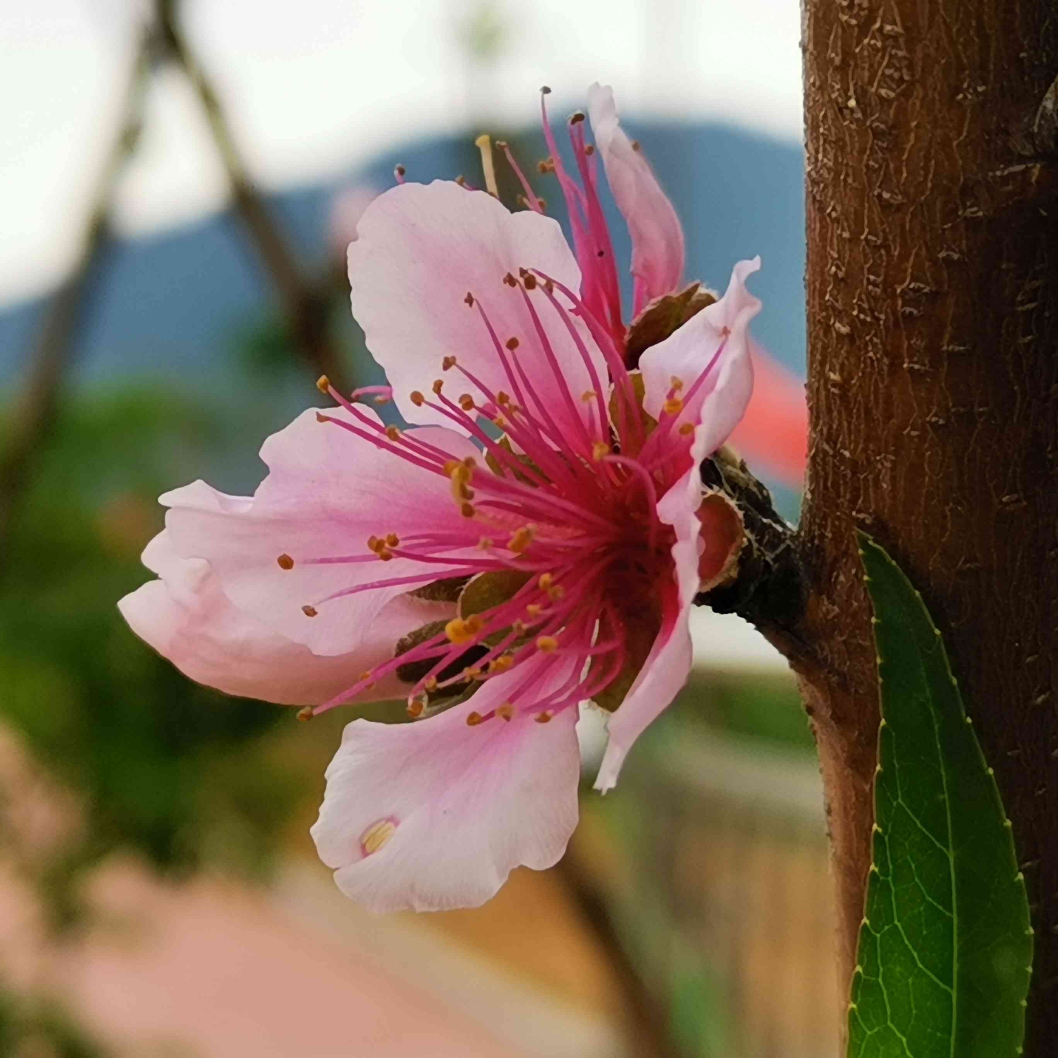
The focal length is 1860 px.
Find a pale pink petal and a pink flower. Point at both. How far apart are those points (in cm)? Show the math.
Pale pink petal: at (674, 624), depth ≈ 7.6 cm
Pink flower: at (477, 530), depth ≈ 8.7 cm
Gap across the image ≈ 0.9 cm
Depth gap = 8.7 - 7.6 = 1.1 cm
Straight-line distance = sqrt(gap across the image^2 + depth gap^2) = sqrt(0.9^2 + 1.1^2) = 1.4 cm
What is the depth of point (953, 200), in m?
0.076
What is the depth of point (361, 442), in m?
0.086
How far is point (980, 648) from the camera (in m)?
0.079
